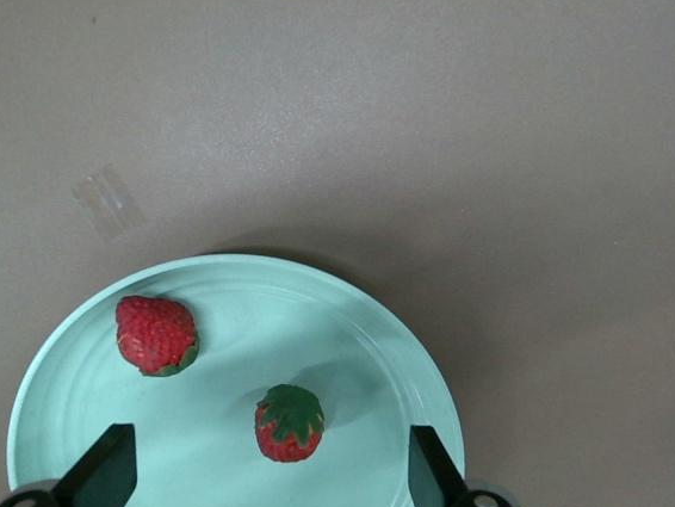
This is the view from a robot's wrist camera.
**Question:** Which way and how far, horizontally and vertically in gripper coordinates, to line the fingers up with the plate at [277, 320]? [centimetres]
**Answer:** left: 0.1 cm and up: 3.1 cm

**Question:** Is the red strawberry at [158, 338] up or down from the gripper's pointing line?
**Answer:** up

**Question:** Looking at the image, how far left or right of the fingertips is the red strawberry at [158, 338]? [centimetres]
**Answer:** left: 4.7 cm

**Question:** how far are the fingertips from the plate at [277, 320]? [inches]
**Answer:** 2.2 in

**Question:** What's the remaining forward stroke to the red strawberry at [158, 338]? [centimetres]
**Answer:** 2.1 cm

